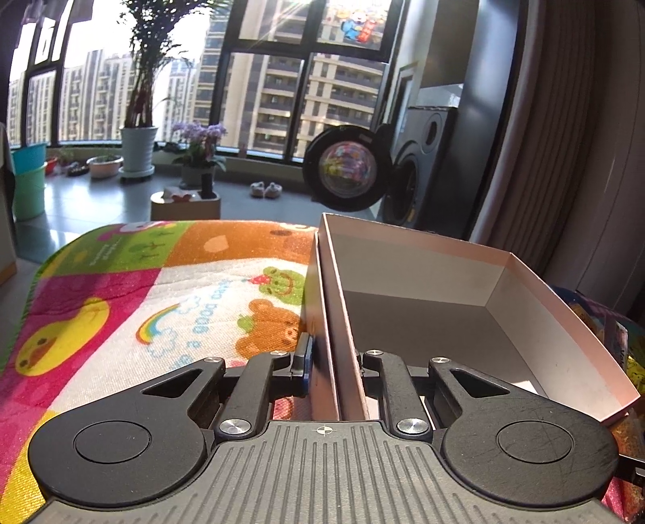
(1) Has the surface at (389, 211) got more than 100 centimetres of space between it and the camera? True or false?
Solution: true
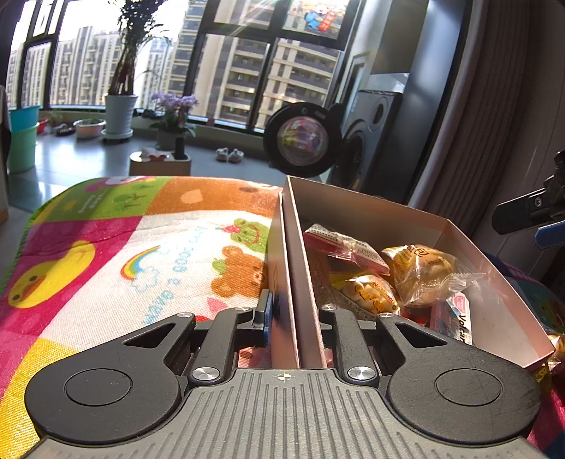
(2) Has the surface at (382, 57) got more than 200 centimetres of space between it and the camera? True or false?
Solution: false
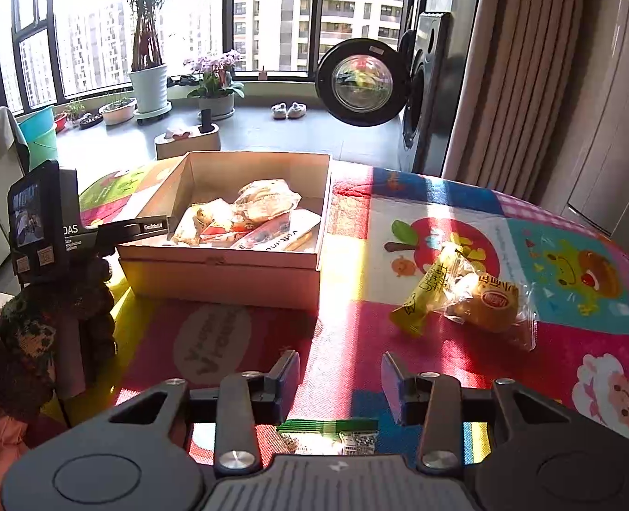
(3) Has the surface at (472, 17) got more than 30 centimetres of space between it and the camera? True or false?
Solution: true
